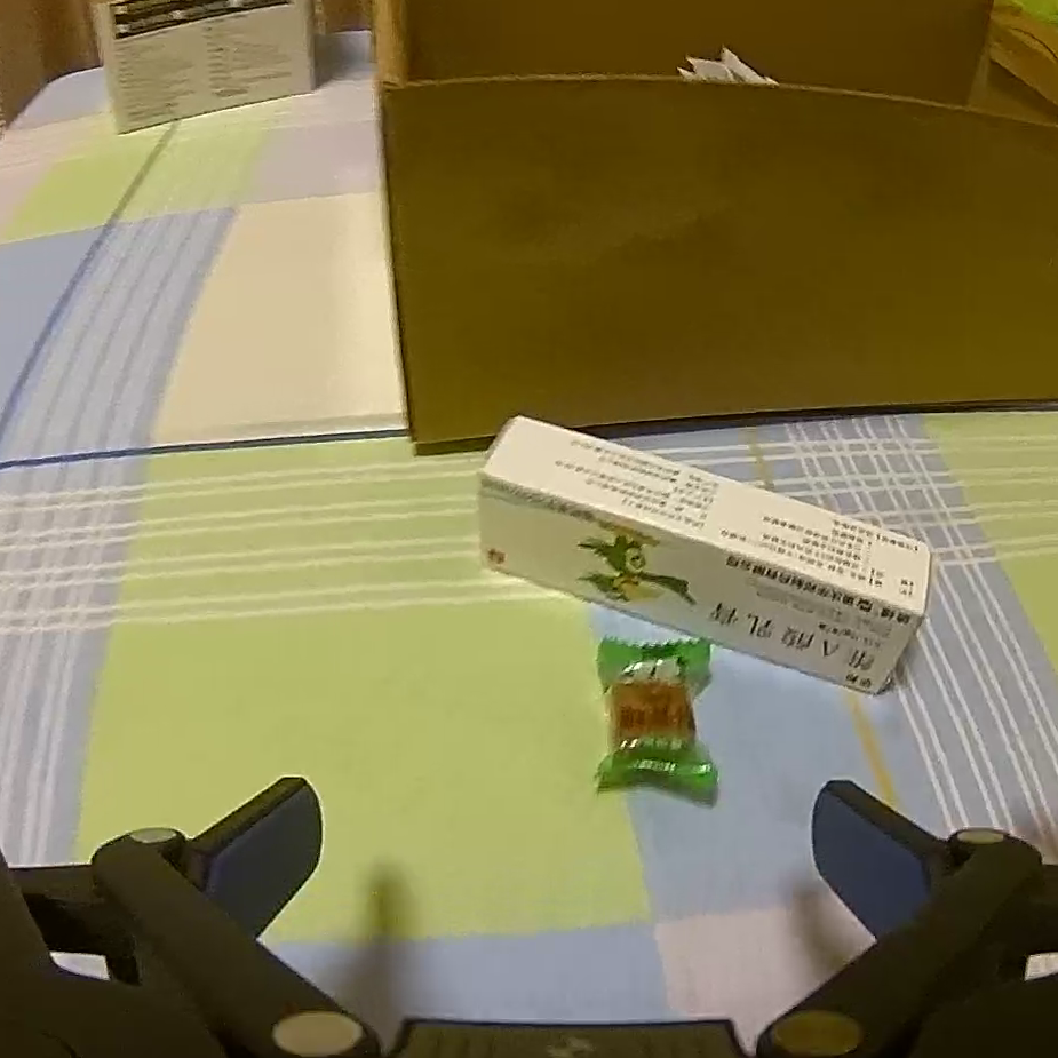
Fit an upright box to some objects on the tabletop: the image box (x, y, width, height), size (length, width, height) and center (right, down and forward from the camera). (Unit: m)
white medicine box: [479, 417, 452, 275], [0.123, 0.029, 0.037], [0.046, 0.009, 0.234] m

